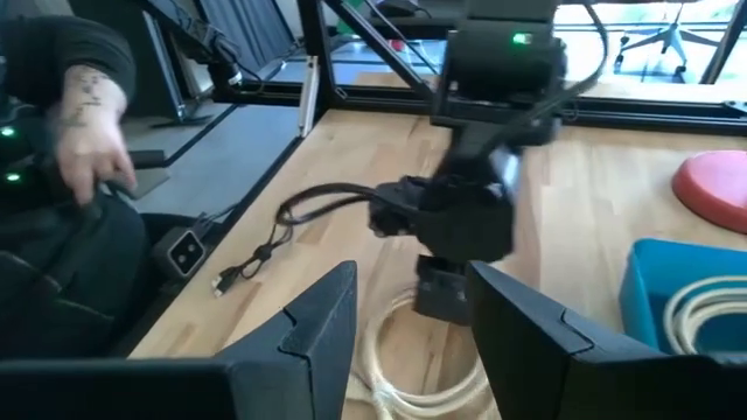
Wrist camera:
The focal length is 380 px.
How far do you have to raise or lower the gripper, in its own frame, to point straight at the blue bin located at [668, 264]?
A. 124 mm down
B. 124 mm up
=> A. 124 mm down
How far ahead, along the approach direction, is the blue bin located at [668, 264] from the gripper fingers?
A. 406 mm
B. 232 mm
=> B. 232 mm
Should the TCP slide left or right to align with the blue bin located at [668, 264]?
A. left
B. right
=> B. right
